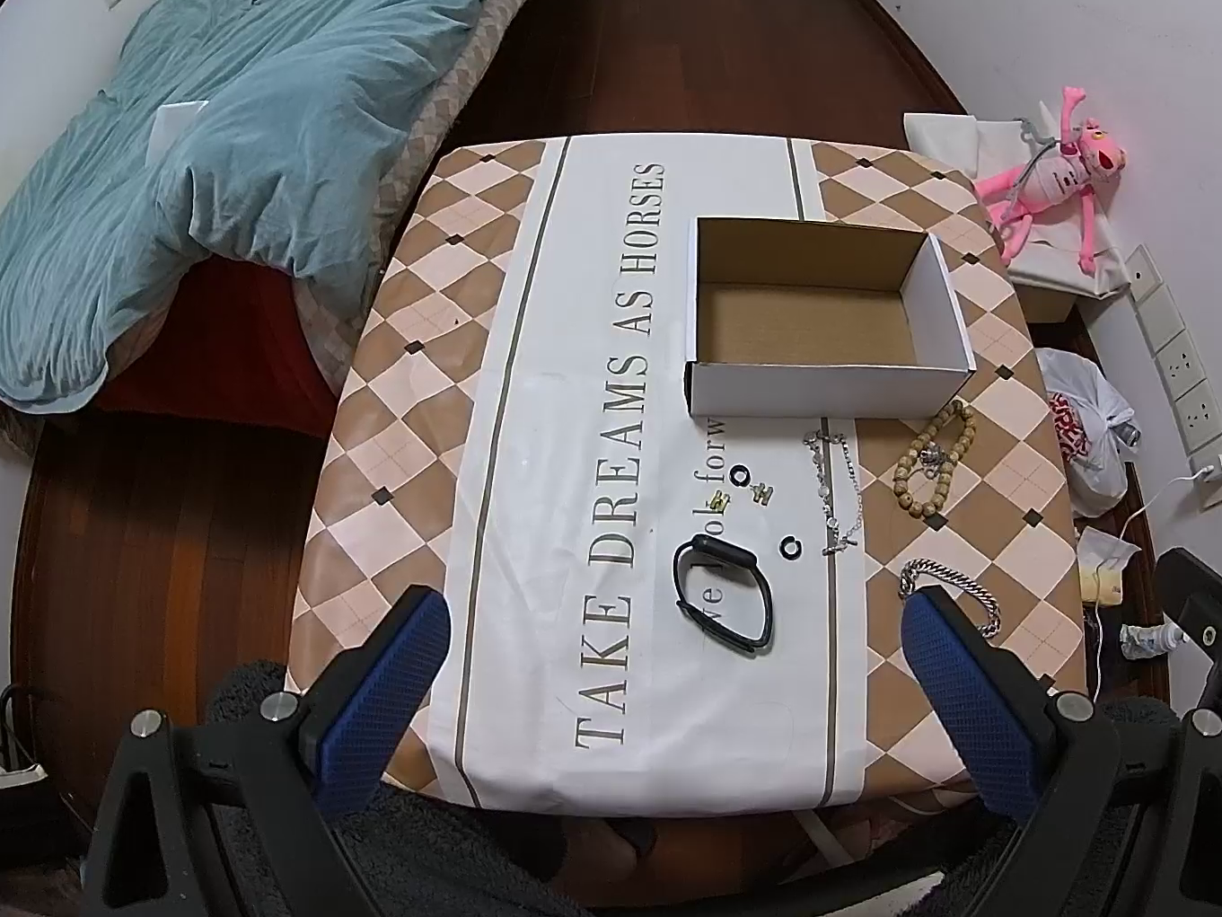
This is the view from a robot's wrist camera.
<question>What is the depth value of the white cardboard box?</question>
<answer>About 40.3 centimetres</answer>
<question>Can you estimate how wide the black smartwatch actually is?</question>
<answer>About 6.5 centimetres</answer>
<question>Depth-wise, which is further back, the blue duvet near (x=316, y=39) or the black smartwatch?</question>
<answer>The blue duvet</answer>
